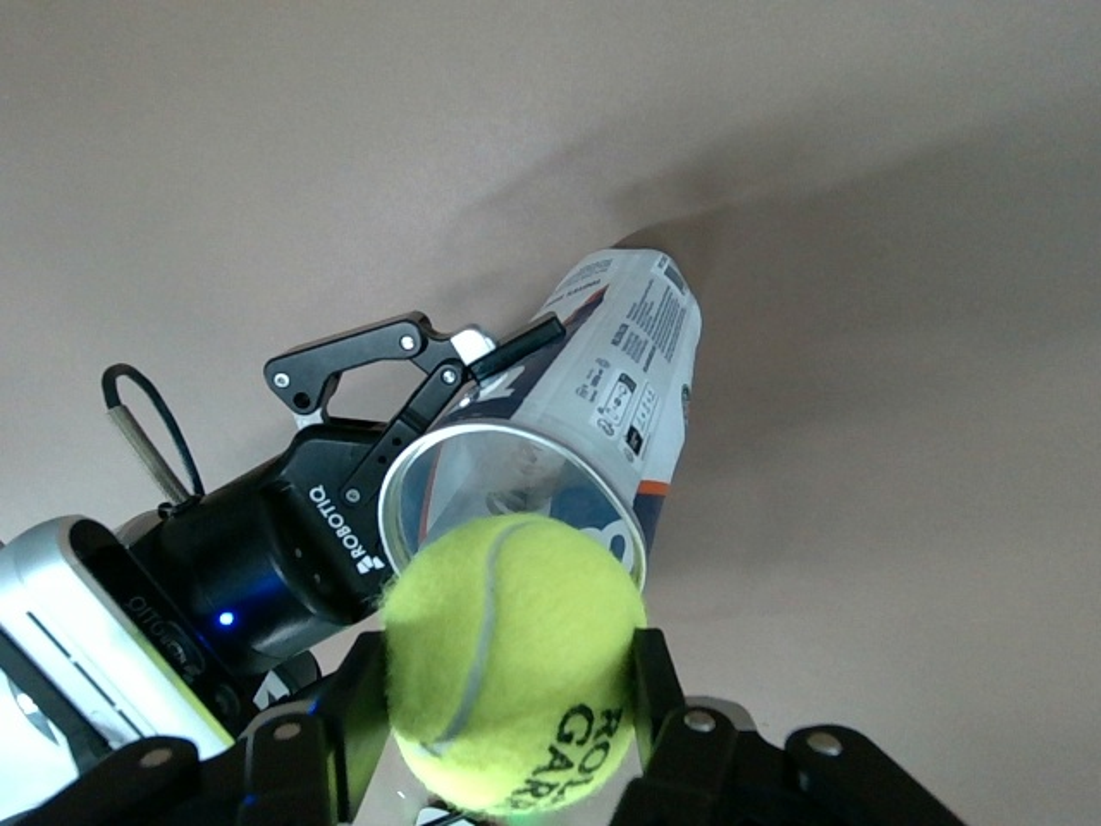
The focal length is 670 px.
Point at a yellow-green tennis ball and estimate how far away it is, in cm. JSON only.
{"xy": [513, 615], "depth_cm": 13.3}
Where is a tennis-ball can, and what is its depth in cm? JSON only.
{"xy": [572, 437], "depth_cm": 18.1}
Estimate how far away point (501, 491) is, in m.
0.206
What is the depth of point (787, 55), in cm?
27.3
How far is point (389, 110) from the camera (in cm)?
36.0
